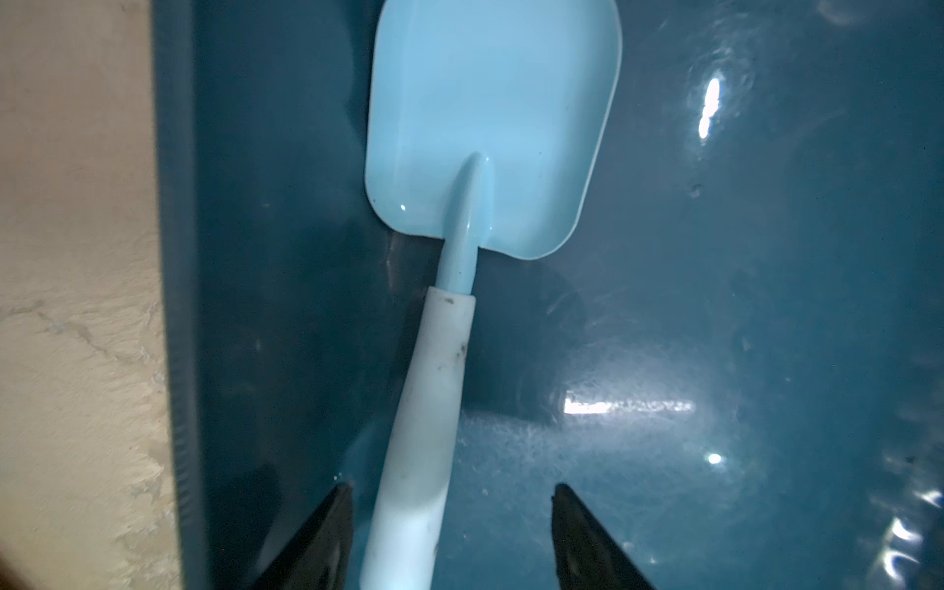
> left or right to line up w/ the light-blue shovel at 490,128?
right
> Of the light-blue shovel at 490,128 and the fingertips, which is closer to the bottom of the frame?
the fingertips
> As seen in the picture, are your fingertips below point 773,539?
no
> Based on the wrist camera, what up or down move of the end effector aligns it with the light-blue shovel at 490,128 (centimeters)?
8.3cm up
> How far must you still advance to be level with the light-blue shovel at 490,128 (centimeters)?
around 5.4cm
